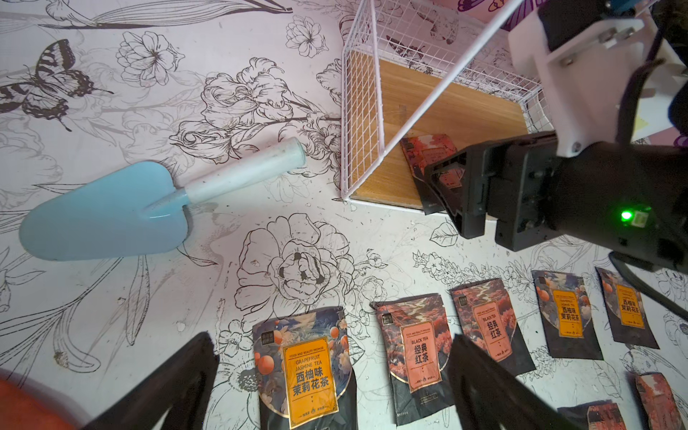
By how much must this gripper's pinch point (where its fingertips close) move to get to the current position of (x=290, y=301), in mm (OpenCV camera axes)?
(-36, 22, 110)

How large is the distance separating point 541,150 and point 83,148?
32.2cm

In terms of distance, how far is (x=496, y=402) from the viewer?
0.070m

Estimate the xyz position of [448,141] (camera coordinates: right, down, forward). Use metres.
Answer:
(0.128, -0.073, 0.266)

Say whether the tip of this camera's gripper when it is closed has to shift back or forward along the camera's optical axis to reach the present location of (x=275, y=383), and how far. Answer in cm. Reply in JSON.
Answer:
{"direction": "forward", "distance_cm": 8.3}

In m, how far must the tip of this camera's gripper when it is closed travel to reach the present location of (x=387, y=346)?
0.140

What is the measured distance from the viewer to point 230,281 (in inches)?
7.73

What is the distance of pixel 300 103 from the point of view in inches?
10.64

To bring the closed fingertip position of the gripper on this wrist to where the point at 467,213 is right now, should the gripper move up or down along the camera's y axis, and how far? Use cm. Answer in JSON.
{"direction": "up", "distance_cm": 4.9}

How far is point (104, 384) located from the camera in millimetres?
156

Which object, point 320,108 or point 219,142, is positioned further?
point 320,108

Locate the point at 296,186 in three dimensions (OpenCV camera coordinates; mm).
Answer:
(-35, -23, 239)

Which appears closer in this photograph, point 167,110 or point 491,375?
point 491,375

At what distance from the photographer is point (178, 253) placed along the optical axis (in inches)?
7.54

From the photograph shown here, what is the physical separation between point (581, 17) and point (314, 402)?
0.271 m

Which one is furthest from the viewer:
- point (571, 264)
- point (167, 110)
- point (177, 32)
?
point (571, 264)

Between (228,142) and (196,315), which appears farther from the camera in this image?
(228,142)

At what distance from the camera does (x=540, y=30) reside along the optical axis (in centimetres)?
13.0

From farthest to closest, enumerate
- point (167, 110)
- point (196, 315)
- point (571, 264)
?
point (571, 264), point (167, 110), point (196, 315)

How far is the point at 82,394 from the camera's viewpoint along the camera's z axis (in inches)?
5.99

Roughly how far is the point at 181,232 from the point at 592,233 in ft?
0.860

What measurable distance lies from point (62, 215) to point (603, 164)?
0.327m

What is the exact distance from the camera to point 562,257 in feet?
1.048

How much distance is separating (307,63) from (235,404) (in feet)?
1.055

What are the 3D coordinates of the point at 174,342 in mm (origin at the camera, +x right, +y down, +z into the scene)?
(-114, 89, 174)

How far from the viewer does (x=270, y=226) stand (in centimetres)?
21.9

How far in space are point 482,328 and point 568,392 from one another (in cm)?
12.1
